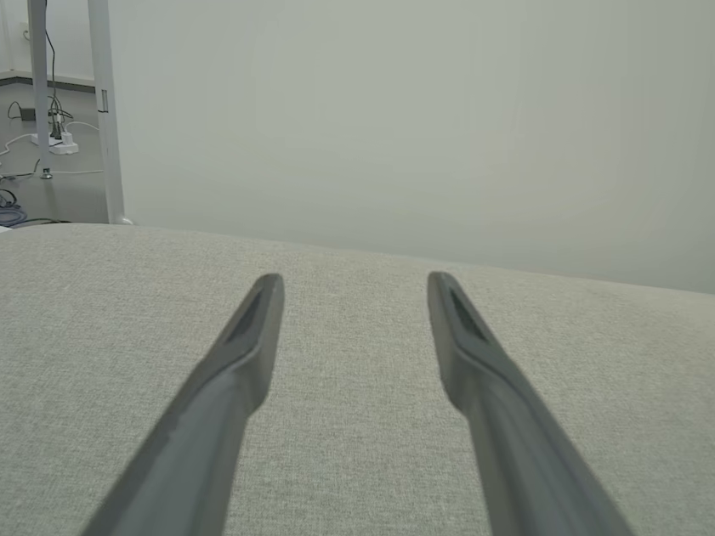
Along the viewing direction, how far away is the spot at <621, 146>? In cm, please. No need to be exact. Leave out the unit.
67
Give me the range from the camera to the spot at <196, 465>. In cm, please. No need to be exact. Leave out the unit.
6
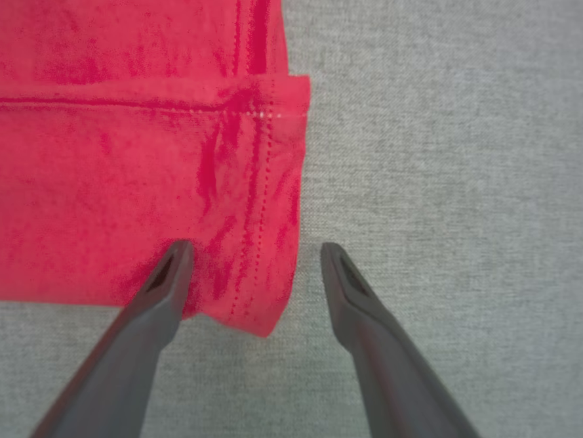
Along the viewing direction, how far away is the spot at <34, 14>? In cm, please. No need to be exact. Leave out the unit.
9
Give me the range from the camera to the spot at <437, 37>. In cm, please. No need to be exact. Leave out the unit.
13
